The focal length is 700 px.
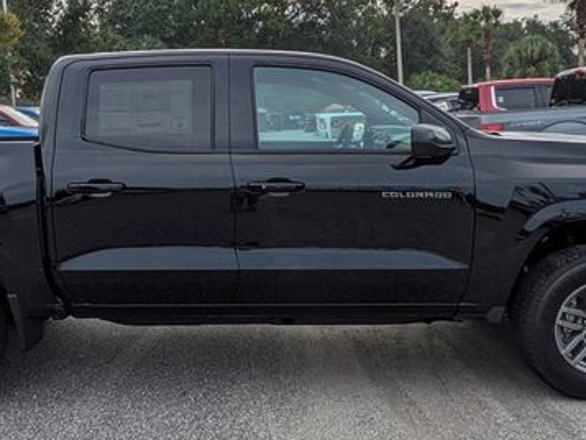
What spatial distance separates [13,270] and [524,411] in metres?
2.70

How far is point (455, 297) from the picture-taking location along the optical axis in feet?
12.3

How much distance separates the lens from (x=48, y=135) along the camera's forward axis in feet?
11.7

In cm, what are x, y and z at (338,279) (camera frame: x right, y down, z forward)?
(23, 31, 365)

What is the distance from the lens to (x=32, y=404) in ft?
12.0

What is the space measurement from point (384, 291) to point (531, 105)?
8470mm

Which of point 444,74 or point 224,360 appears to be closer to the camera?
point 224,360

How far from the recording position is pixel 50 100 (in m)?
3.64

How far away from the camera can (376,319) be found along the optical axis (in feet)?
12.5

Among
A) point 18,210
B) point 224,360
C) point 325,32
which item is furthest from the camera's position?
point 325,32

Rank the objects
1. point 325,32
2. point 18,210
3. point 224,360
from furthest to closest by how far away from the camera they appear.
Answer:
point 325,32 → point 224,360 → point 18,210

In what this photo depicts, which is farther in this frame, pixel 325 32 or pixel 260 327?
pixel 325 32

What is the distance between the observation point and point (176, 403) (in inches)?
146

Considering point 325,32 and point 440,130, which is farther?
point 325,32

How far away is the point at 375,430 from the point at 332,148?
1.41 meters

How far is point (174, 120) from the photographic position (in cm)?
365

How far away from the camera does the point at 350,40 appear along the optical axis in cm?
6409

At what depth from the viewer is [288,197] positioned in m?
3.58

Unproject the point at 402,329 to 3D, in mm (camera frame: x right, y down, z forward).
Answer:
(751, 752, 4957)

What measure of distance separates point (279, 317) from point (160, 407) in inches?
30.9

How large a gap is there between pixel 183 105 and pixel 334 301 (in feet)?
4.28

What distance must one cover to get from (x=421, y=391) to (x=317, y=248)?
998mm

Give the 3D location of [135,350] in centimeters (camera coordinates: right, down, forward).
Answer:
(-102, 84, 446)
